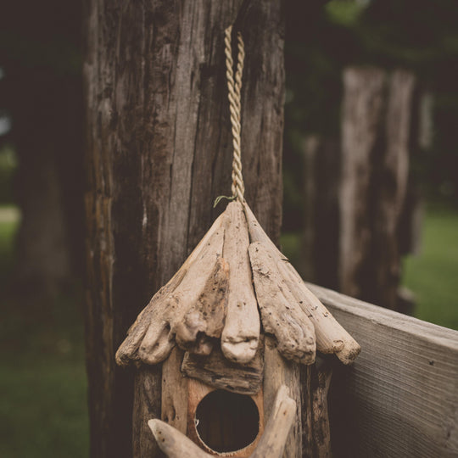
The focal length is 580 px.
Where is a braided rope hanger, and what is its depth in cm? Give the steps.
Pixel: (234, 112)
Endpoints: (231, 25), (236, 198)
Size in pixels = √((236 - 231)² + (198 - 25)²) = 173 px
Real size ≈ 17.4 cm
Distance from the camera = focal length × real size / size in pixels = 580 × 17.4 / 173 = 58.3 cm
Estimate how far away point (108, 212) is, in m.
0.633
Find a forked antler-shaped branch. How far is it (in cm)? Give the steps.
Pixel: (263, 448)
Endpoints: (159, 444), (292, 422)
Size in pixels = √((292 - 159)² + (444 - 422)²) = 135 px
Real size ≈ 11.4 cm
Distance from the camera = focal length × real size / size in pixels = 580 × 11.4 / 135 = 49.0 cm
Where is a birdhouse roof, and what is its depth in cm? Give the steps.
Pixel: (235, 303)
Endpoints: (140, 313), (320, 303)
Size in pixels = √((320 - 140)² + (313 - 303)²) = 180 px
Real size ≈ 16.4 cm
Distance from the camera = focal length × real size / size in pixels = 580 × 16.4 / 180 = 52.8 cm
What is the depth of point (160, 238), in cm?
62.2
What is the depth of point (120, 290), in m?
0.631
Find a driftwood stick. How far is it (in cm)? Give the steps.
Pixel: (240, 292)
Endpoints: (237, 202), (242, 361)
Size in pixels = √((242 - 237)² + (361 - 202)²) = 159 px
Real size ≈ 14.2 cm
Distance from the camera = focal length × real size / size in pixels = 580 × 14.2 / 159 = 51.8 cm
